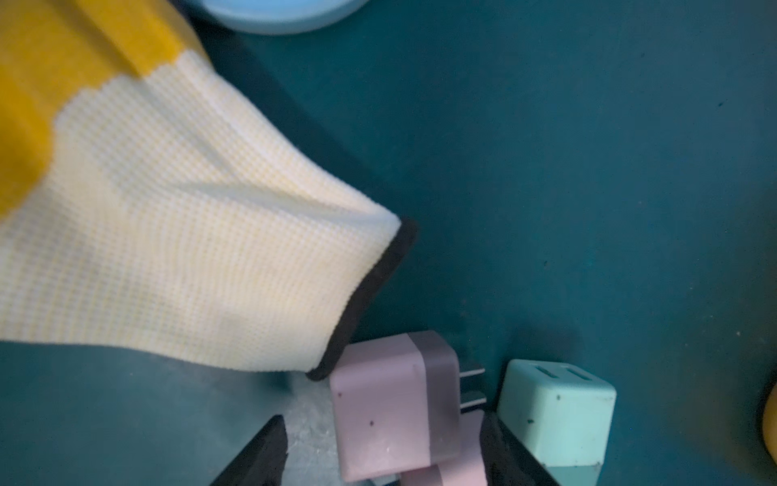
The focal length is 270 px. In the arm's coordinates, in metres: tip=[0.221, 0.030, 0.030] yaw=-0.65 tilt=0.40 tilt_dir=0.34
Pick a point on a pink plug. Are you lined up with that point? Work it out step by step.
Pink plug: pixel (387, 404)
Spot straight below the gripper: (384, 410)
Gap right in the picture ≈ 0.000 m
Gap up in the picture ≈ 0.005 m
Picture right, in the arm's axes = (cos(yaw), sin(yaw)) = (cos(-0.65), sin(-0.65)) = (0.796, -0.605)
Picture up, in the arm's axes = (-sin(yaw), cos(yaw)) = (0.605, 0.796)
Move = gap right × picture right + gap up × picture up = 0.000 × (0.796, -0.605) + 0.005 × (0.605, 0.796) = (0.003, 0.004) m
Target = tip + move = (0.221, 0.030) + (0.003, 0.004) = (0.224, 0.034) m
Distance to move = √(0.003² + 0.004²) = 0.005 m
Lined up (within 0.02 m)? 0.005 < 0.02, so yes
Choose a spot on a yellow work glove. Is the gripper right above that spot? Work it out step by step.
Yellow work glove: pixel (168, 231)
Spot straight below the gripper: (384, 410)
Gap right in the picture ≈ -0.055 m
Gap up in the picture ≈ 0.060 m
Picture right, in the arm's axes = (cos(yaw), sin(yaw)) = (cos(-0.65), sin(-0.65)) = (0.796, -0.605)
Picture up, in the arm's axes = (-sin(yaw), cos(yaw)) = (0.605, 0.796)
Move = gap right × picture right + gap up × picture up = -0.055 × (0.796, -0.605) + 0.060 × (0.605, 0.796) = (-0.007, 0.081) m
Target = tip + move = (0.221, 0.030) + (-0.007, 0.081) = (0.214, 0.111) m
Distance to move = √((-0.007)² + 0.081²) = 0.081 m
Lined up (within 0.02 m)? 0.081 ≥ 0.02, so no
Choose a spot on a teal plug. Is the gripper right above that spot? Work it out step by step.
Teal plug: pixel (559, 412)
Spot straight below the gripper: (384, 410)
Gap right in the picture ≈ 0.071 m
Gap up in the picture ≈ -0.010 m
Picture right, in the arm's axes = (cos(yaw), sin(yaw)) = (cos(-0.65), sin(-0.65)) = (0.796, -0.605)
Picture up, in the arm's axes = (-sin(yaw), cos(yaw)) = (0.605, 0.796)
Move = gap right × picture right + gap up × picture up = 0.071 × (0.796, -0.605) + (-0.010) × (0.605, 0.796) = (0.050, -0.051) m
Target = tip + move = (0.221, 0.030) + (0.050, -0.051) = (0.271, -0.021) m
Distance to move = √(0.050² + (-0.051)²) = 0.071 m
Lined up (within 0.02 m)? 0.071 ≥ 0.02, so no
